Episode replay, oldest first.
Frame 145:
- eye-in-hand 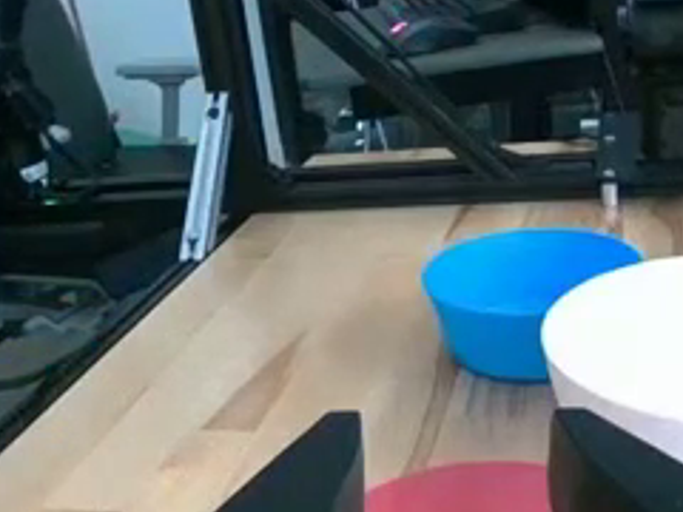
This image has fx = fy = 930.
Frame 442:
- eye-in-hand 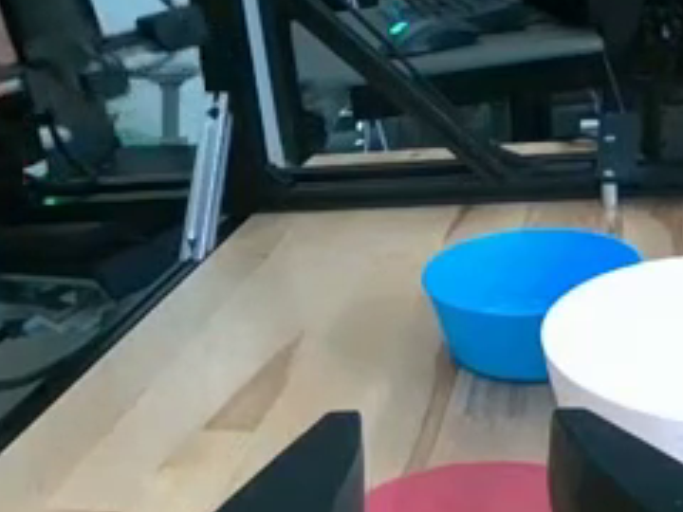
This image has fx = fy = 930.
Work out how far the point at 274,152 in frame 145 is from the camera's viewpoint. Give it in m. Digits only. 0.828
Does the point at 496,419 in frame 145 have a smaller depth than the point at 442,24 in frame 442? Yes.
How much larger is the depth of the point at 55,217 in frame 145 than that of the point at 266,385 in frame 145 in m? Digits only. 0.403
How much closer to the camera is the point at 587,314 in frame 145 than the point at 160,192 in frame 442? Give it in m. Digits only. 0.471
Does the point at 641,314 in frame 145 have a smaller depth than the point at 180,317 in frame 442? Yes.
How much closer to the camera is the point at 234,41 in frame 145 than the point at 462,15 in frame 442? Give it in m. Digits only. 0.441
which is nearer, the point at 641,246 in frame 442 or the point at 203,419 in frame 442 point at 203,419 in frame 442
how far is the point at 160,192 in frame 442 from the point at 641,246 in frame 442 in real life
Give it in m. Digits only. 0.453
